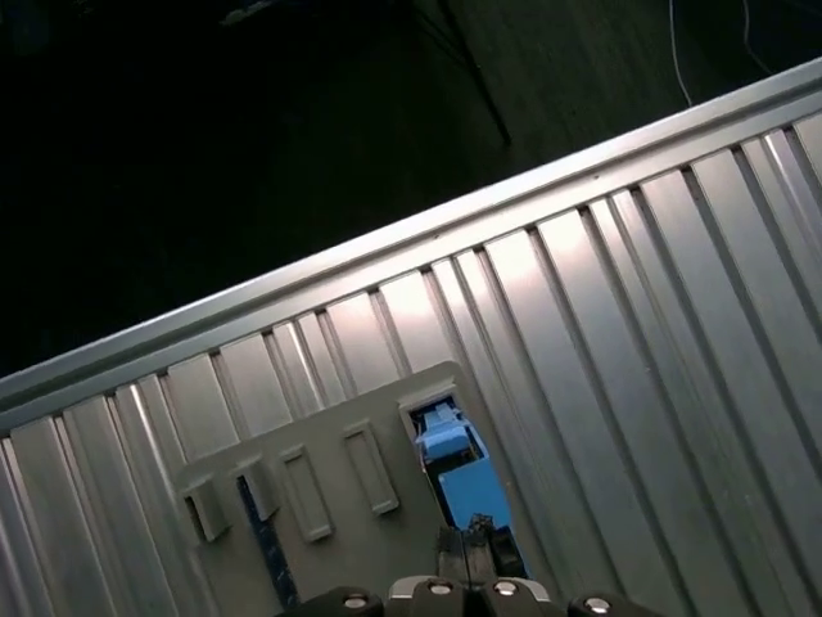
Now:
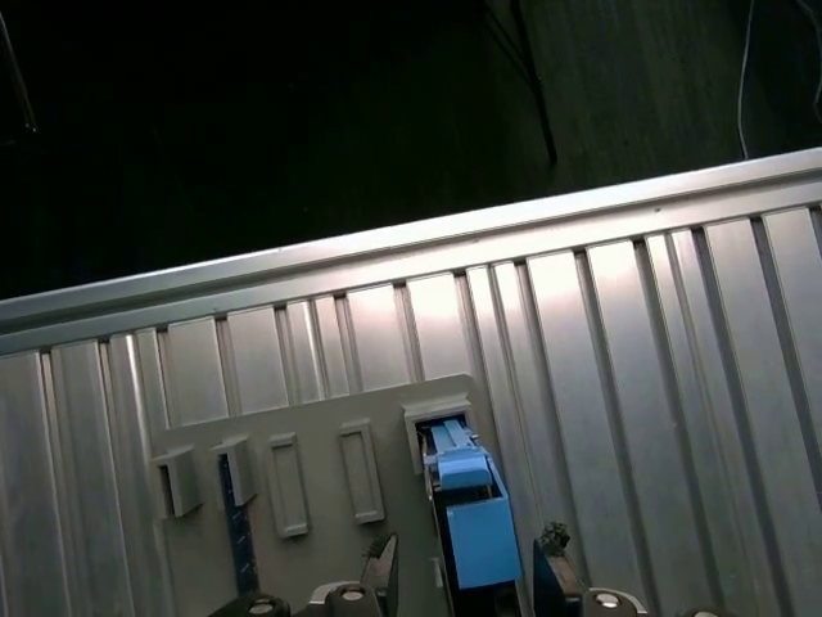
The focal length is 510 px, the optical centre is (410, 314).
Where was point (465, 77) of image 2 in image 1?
[407, 78]
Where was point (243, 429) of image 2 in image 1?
[255, 451]
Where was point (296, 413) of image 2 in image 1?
[300, 426]
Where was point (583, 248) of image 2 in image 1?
[534, 225]
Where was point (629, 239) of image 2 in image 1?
[575, 209]
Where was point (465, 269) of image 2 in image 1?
[430, 264]
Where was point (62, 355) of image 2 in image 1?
[74, 415]
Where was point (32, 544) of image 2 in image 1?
[80, 594]
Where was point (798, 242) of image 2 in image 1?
[727, 183]
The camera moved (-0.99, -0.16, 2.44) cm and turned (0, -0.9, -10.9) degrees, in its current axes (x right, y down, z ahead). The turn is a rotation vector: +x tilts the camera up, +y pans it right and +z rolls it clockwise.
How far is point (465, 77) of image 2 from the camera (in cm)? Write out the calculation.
Match in image 1: (407, 78)
Lens distortion: small
Corrected for the turn = (407, 78) rotated by (0, 0.9, 10.9) degrees = (460, 82)
Parallax in x = 460 − 465 = -5 px, too small to triangulate
Depth by eye ≈ 110.1 cm
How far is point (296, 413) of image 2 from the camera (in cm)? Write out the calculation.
Match in image 1: (300, 426)
Lens distortion: small
Corrected for the turn = (300, 426) rotated by (0, 0.9, 10.9) degrees = (289, 404)
Parallax in y = 404 − 413 = -9 px, too small to triangulate
Depth by eye ≈ 30.8 cm
